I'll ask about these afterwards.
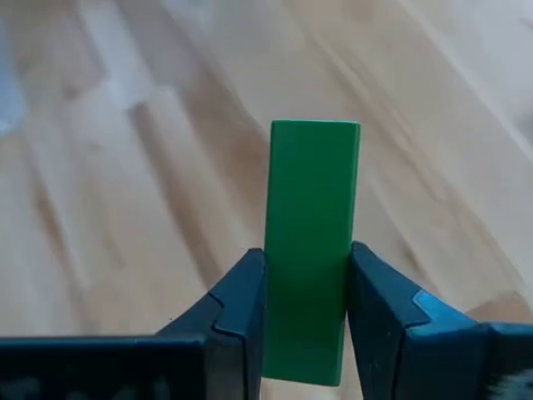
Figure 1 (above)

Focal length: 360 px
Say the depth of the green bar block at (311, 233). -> approx. 10.1 centimetres
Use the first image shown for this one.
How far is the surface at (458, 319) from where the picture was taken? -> approx. 6.4 centimetres
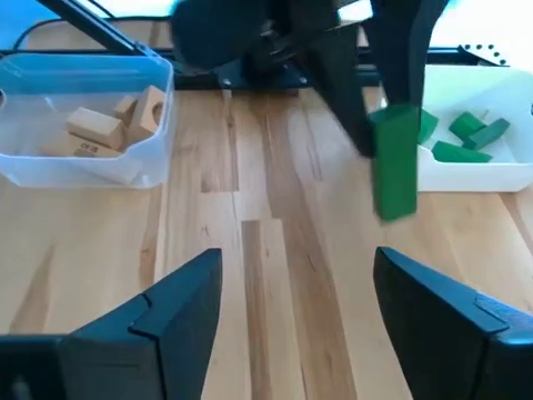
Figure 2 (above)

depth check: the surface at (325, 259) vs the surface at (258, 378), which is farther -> the surface at (325, 259)
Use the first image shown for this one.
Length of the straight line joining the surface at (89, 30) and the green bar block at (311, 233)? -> approx. 32.3 centimetres
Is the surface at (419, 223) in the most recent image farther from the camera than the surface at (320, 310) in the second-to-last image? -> yes
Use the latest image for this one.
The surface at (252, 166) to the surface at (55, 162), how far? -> approx. 21.2 centimetres
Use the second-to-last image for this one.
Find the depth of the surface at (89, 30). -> approx. 32.2 centimetres
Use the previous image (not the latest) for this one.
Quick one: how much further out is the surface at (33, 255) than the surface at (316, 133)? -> approx. 18.7 centimetres
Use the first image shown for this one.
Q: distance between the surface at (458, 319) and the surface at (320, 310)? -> approx. 4.3 centimetres
